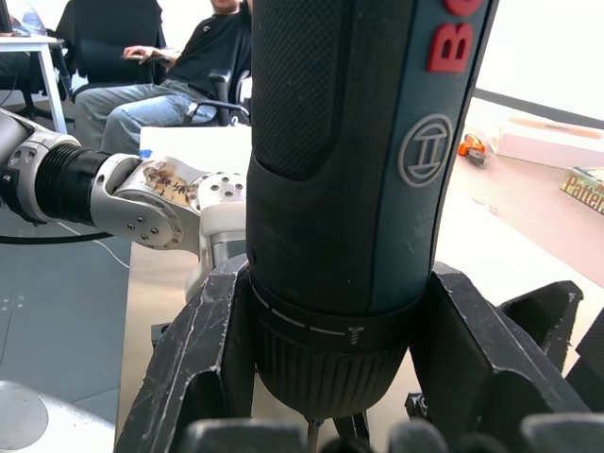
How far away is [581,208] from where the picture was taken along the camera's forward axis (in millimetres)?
472

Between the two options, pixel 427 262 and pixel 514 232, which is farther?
pixel 514 232

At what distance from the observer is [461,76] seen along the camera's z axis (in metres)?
0.055

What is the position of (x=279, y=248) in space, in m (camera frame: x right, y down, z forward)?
(-0.004, 0.004, 0.065)

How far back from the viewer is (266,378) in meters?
0.088

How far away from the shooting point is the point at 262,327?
0.249 feet

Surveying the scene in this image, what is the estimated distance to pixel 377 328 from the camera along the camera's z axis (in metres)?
0.068

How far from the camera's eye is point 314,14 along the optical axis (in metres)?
0.052

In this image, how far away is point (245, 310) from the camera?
77 mm

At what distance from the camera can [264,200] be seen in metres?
0.064

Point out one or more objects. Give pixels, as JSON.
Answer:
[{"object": "seated person", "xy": [178, 71]}]

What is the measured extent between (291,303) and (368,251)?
1.8cm

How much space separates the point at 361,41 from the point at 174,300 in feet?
0.838

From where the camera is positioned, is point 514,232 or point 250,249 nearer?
point 250,249

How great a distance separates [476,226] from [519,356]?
1.216ft

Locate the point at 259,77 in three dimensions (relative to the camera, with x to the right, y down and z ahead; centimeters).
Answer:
(-0.7, -2.5, 6.1)

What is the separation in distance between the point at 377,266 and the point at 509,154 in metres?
0.687

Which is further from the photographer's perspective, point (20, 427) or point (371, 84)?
point (20, 427)
